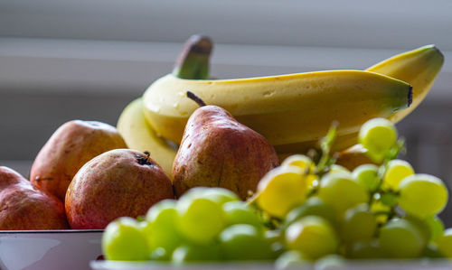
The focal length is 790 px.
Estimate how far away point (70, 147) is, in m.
0.509
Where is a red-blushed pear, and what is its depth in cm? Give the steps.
Location: (115, 189)
Opposite edges: (66, 208), (163, 171)
Apparent size = sqrt((163 - 66)^2 + (208 - 171)^2) = 104 px
Physical size: about 5.7 cm
Distance = focal length * physical size / apparent size = 790 * 5.7 / 104 = 43.3 cm
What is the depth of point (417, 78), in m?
0.557
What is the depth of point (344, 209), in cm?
31.1
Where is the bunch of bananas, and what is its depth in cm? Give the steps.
Location: (277, 101)
Opposite edges: (120, 117), (432, 82)
Apparent size = sqrt((432 - 120)^2 + (117 - 82)^2) = 314 px
Physical size: about 20.7 cm
Distance = focal length * physical size / apparent size = 790 * 20.7 / 314 = 52.1 cm
